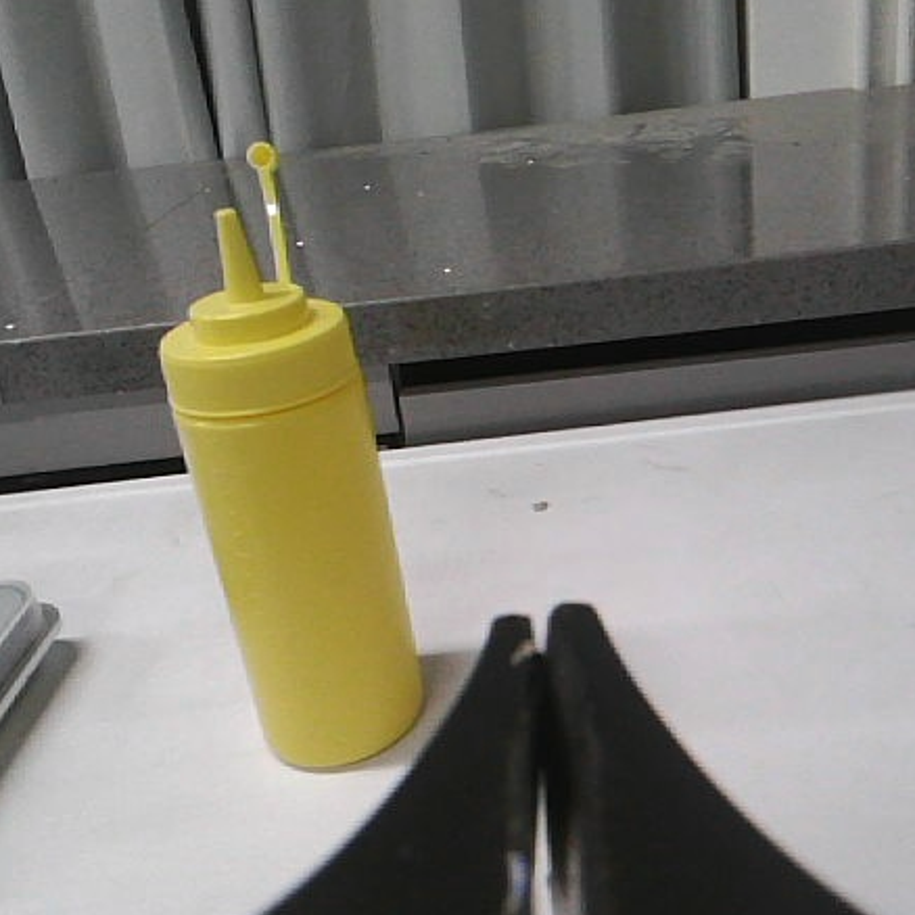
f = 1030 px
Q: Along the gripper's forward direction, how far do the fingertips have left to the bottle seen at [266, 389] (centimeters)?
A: About 20.0 cm along the axis.
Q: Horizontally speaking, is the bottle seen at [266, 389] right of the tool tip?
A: No.
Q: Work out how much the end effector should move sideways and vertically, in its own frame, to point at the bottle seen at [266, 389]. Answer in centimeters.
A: Move the gripper 8.9 cm to the left and 3.5 cm down.
